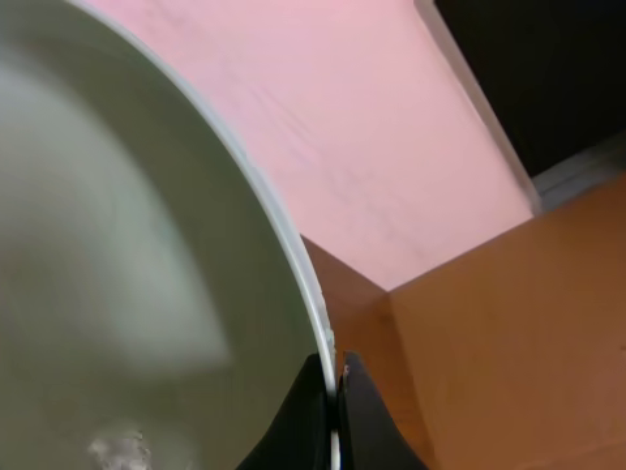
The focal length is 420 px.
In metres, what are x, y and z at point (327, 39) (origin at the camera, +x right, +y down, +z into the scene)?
(0.018, -0.230, 0.496)

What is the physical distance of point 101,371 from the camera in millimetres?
136

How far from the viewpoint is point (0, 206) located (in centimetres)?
13.5

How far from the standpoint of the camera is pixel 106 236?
0.405 feet

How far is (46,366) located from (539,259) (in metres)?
0.75

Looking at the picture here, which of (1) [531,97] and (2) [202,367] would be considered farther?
(1) [531,97]

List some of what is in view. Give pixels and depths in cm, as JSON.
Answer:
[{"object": "pink wall", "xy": [343, 118], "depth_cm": 58.7}]

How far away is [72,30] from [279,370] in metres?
0.10

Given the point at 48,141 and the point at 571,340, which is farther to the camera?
the point at 571,340

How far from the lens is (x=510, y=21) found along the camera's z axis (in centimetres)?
52.6

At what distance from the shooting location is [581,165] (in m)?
0.70

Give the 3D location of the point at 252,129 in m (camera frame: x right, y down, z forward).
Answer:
(-0.082, -0.143, 0.577)

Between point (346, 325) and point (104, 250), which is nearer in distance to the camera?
point (104, 250)

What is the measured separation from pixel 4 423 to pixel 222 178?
0.425ft

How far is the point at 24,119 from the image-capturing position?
12.3 cm

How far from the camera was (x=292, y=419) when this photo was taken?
0.218 feet

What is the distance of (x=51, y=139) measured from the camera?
0.400 ft

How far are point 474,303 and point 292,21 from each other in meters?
0.58
